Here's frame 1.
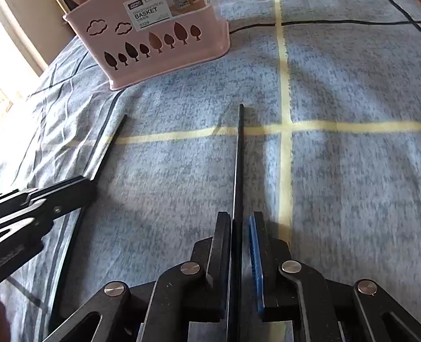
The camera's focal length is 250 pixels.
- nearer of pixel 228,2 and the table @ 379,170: The table @ 379,170.
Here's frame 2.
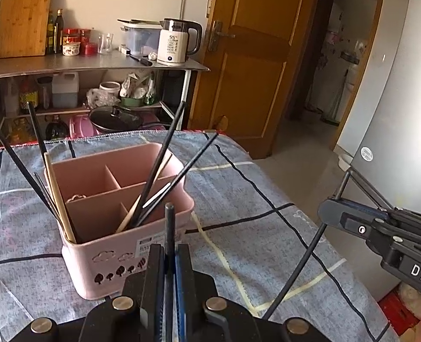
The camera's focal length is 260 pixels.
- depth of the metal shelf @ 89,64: 1061mm.
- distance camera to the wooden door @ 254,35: 1442mm.
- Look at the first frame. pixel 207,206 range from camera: 141mm.
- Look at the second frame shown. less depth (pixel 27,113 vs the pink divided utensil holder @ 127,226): The pink divided utensil holder @ 127,226.
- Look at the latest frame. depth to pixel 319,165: 2406mm.
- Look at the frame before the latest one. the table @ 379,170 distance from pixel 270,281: 91mm.
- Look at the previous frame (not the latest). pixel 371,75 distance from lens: 146mm.
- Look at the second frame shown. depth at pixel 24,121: 1246mm.
